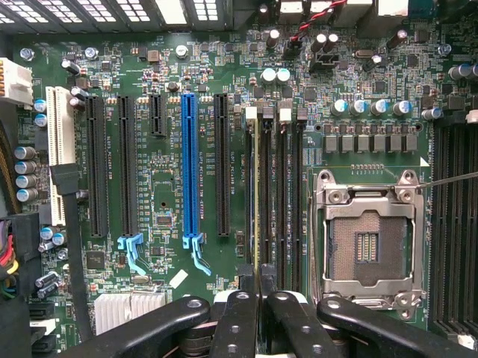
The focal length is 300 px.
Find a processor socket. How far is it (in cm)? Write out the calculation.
Position in the image: (367, 227)
Endpoints: (314, 245), (423, 245)
Size in pixels = 423 − 314 = 109 px
Physical size ≈ 7.4 cm
Distance = focal length × physical size / size in pixels = 300 × 7.4 / 109 = 20.4 cm
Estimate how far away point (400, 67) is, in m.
0.193
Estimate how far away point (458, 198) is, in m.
0.196
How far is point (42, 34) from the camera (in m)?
0.190
